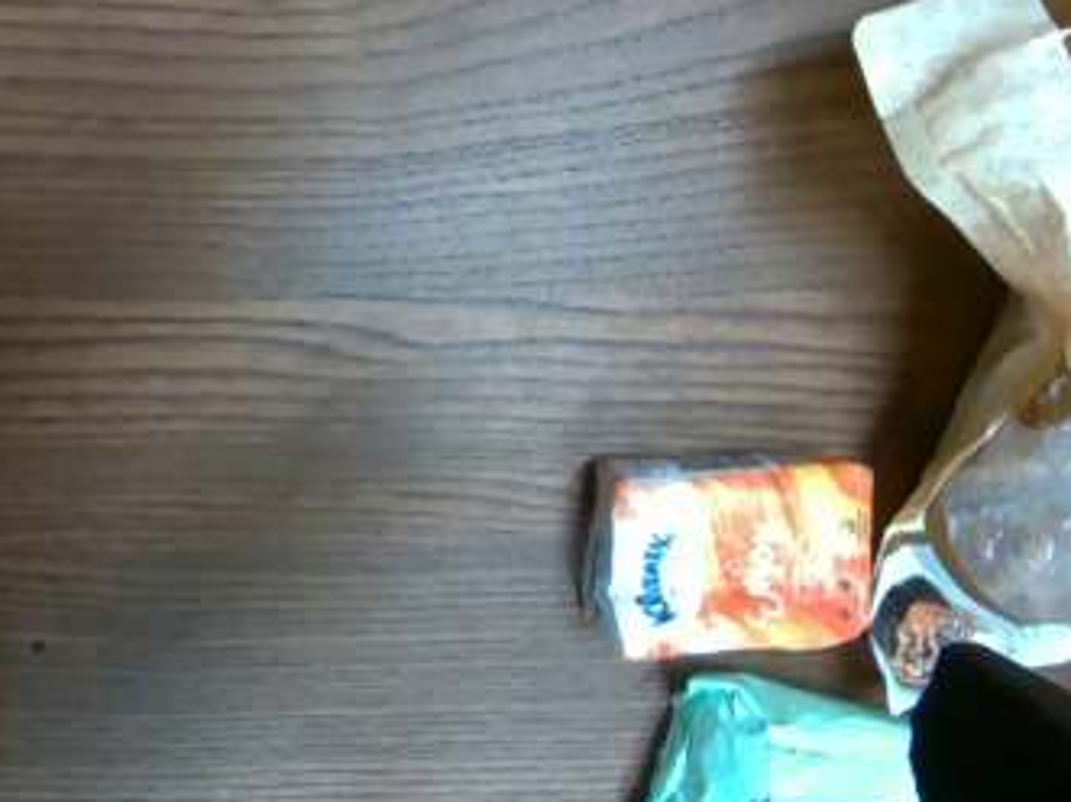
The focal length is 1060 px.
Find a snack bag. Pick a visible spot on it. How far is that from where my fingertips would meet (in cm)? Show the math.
Where the fingertips would meet: pixel (401, 688), depth ≈ 9.5 cm
Snack bag: pixel (726, 538), depth ≈ 29.0 cm
Forward = object depth − fingertip depth = 29.0 − 9.5 = 19.5 cm
Right of the fingertips ≈ 8.8 cm
Down from the fingertips ≈ 2.7 cm
Total distance = √(forward² + right² + down²) = √(19.5² + 8.8² + 2.7²) = 21.6 cm
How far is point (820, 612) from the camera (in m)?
0.294
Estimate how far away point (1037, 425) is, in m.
0.267
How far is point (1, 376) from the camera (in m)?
0.293
